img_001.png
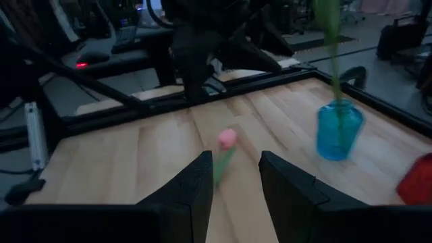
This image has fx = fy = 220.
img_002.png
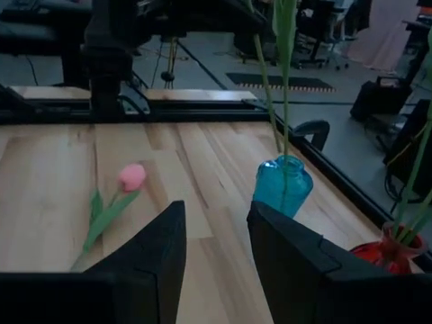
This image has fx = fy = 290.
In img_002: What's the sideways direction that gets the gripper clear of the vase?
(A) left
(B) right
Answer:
(A)
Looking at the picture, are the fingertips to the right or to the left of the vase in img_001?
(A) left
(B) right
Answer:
(A)
